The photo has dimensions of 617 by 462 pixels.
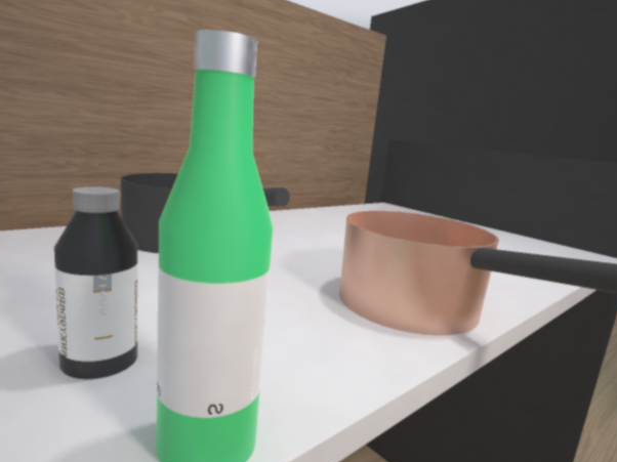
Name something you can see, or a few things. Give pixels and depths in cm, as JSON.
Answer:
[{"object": "bottle", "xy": [213, 273], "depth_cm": 20.0}, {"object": "pot", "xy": [444, 274], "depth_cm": 41.0}]

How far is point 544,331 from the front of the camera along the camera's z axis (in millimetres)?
949

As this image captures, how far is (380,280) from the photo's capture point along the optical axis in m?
0.429

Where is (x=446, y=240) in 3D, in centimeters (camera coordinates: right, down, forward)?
(18.1, 1.2, 54.9)

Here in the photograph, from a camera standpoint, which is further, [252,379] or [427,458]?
[427,458]

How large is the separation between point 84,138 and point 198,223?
67.1 cm

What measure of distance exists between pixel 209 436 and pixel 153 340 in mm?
164

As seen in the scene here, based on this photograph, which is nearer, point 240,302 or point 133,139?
point 240,302

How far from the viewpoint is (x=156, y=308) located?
0.422m

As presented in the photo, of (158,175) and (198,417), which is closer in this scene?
(198,417)

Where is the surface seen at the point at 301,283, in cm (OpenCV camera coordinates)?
(-0.9, 6.7, 53.3)

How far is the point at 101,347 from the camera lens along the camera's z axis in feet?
0.982

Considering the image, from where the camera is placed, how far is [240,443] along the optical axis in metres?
0.234

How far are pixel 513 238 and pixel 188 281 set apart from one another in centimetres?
89.5

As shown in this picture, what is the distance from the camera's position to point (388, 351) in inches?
15.18

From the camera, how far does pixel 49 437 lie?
246 millimetres

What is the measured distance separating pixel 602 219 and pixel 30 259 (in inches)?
39.39

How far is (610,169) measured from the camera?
2.731 feet
